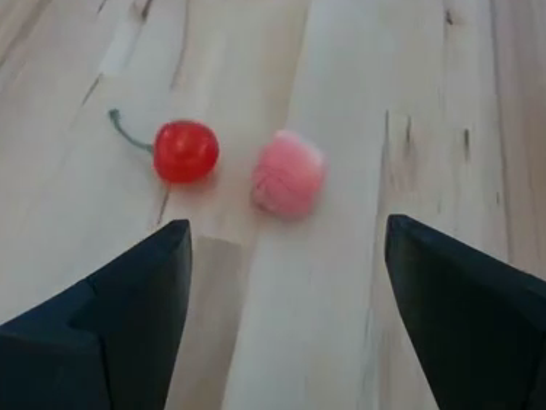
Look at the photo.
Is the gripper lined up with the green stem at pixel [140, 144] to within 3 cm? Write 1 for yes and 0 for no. 0
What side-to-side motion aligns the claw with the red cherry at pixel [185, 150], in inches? Close to 1.3 in left.
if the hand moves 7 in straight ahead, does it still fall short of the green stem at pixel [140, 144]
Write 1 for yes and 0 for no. 0
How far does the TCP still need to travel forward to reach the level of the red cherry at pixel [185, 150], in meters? Looks like 0.071 m.
